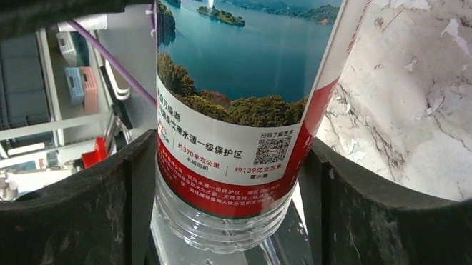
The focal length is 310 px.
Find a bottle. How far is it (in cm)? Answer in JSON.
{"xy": [257, 34], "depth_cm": 6.8}
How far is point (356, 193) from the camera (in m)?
0.073
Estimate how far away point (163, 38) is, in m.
0.080
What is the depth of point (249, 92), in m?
0.077
